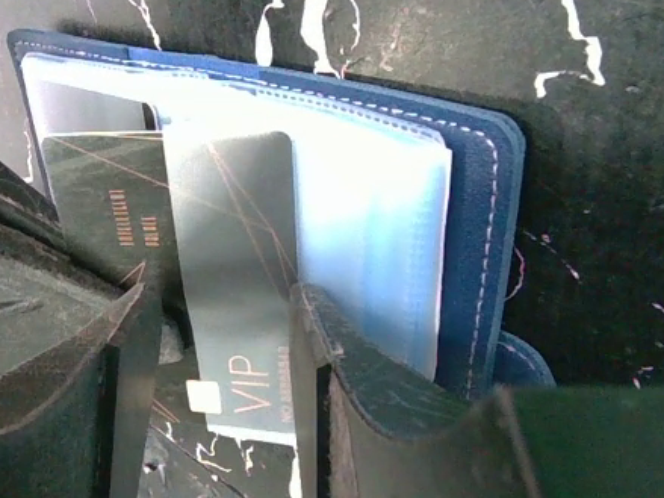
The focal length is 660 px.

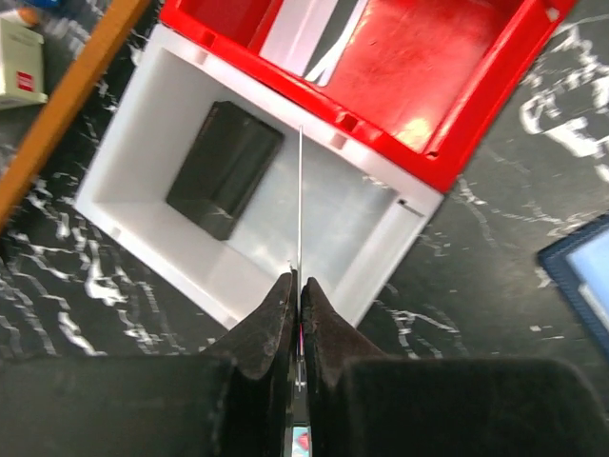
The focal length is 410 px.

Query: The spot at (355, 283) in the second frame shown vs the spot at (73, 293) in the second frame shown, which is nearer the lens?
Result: the spot at (355, 283) in the second frame shown
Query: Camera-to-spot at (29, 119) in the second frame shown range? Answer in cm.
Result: 34.9 centimeters
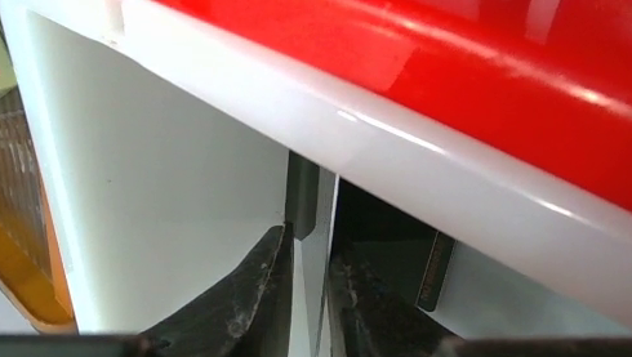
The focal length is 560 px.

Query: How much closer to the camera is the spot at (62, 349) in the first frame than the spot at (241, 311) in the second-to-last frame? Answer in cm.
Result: 14.4 centimeters
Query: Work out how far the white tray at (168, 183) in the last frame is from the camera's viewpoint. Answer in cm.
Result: 13.1 centimeters
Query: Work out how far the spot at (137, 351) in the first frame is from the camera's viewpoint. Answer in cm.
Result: 11.9 centimeters
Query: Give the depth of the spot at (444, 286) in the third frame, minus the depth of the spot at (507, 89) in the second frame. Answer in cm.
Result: -5.5 centimeters
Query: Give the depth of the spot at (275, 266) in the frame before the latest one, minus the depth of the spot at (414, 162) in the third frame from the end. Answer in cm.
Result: 17.9 centimeters
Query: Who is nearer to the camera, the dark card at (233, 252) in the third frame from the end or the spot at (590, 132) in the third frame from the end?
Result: the spot at (590, 132) in the third frame from the end
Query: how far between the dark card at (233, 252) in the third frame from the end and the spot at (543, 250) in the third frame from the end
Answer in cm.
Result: 6.9 centimeters
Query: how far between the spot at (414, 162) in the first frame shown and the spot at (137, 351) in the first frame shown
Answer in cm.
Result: 6.1 centimeters
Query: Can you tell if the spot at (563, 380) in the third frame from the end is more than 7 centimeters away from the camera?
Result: yes
